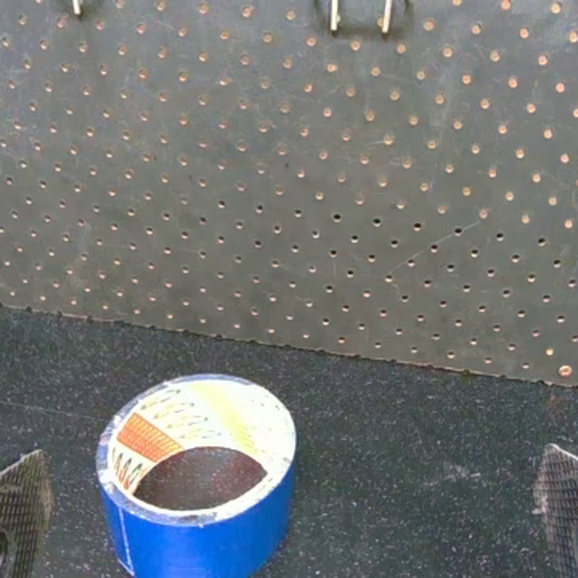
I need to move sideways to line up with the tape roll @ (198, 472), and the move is 2 in to the left.
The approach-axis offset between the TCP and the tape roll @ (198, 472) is 5 in.
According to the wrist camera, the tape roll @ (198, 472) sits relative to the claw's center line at 6 in down.
